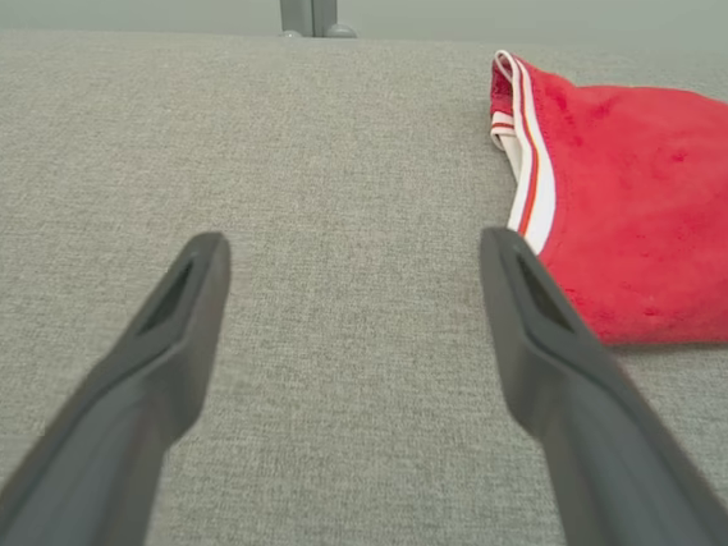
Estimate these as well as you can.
### Is the distance from the camera to the spot at pixel x=298, y=226 smaller than the distance from the camera to the spot at pixel x=402, y=83? (Y/N)
Y

### Measure the straight-line distance from the spot at pixel x=298, y=226 to the spot at pixel x=706, y=150. Give it in cm.
18.2

### From where this photo was taken, how far away is the spot at pixel x=128, y=533 in cm?
7.0

